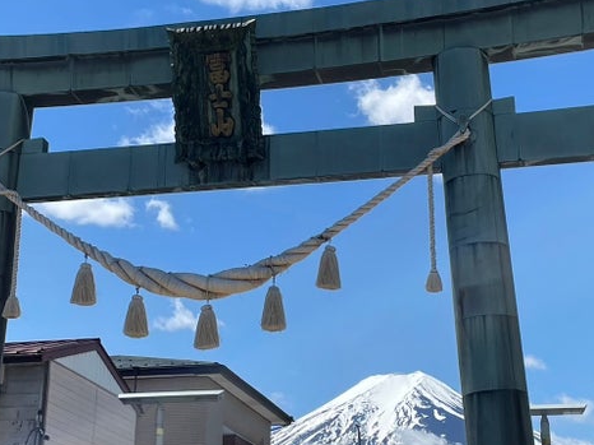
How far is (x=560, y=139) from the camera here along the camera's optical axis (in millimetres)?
10836

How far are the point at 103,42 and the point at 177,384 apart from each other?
24.8 m

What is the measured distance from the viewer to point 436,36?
11.4 metres

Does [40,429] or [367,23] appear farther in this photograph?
[40,429]

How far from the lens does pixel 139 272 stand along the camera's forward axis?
11.0 m

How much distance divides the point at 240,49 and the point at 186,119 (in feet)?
3.45

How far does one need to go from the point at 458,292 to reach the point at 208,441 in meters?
26.2

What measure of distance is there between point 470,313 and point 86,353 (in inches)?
785

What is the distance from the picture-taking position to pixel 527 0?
36.1 ft

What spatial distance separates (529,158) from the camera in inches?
429

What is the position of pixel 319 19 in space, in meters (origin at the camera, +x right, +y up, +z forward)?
(0.26, 2.39, 11.63)

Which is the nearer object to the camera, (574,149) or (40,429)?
(574,149)

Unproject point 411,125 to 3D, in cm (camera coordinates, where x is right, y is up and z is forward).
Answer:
(130, 111, 1126)

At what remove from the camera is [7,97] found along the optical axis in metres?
12.3

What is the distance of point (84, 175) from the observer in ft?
38.9

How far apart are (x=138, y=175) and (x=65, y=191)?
94 centimetres

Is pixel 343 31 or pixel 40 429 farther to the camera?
pixel 40 429

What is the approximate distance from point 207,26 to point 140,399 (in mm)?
12503

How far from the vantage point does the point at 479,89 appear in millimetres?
11068

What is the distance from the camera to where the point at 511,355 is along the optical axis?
9968mm

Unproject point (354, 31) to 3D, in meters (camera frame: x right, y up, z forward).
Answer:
(0.68, 2.25, 11.62)
